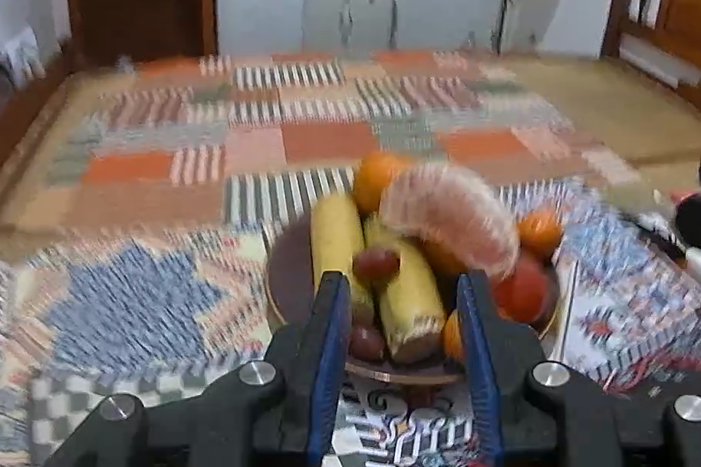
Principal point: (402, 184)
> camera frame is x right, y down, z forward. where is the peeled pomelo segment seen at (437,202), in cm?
(1.8, 2.1, 27.9)
